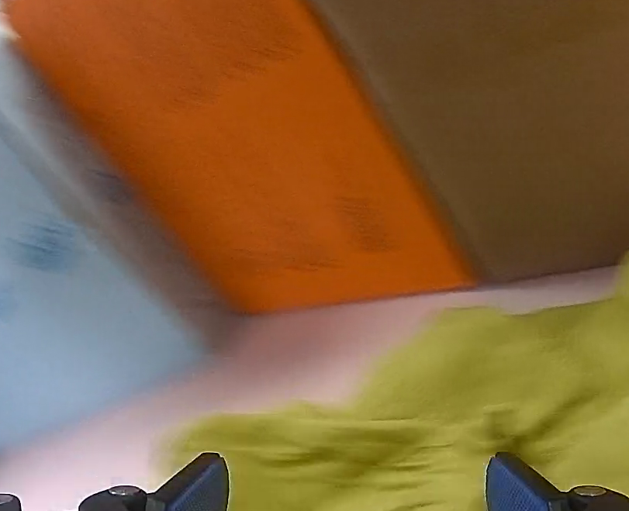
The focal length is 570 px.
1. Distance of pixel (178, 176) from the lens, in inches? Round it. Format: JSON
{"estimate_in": 13}
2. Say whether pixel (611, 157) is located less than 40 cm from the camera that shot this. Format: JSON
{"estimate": true}
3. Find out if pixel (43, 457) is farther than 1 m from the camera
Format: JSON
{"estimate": false}
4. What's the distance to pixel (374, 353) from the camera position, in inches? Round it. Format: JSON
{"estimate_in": 12}
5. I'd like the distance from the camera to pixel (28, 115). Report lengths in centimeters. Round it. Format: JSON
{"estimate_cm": 32}
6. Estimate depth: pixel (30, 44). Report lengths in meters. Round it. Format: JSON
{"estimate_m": 0.31}
